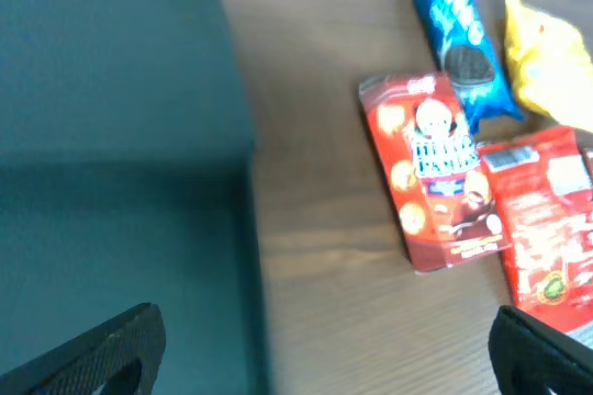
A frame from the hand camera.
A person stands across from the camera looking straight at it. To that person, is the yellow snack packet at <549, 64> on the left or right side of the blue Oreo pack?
left

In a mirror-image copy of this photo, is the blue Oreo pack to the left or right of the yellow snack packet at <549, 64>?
right

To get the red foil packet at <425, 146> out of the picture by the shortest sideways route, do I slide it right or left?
right

